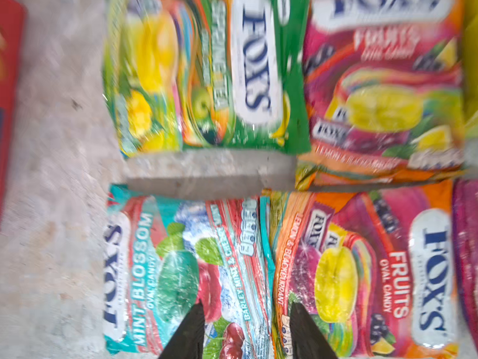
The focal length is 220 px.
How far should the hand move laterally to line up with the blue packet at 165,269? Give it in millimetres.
left 59

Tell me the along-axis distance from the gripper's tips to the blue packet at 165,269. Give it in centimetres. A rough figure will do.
6

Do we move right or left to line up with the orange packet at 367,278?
right

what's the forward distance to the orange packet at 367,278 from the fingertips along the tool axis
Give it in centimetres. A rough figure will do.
5

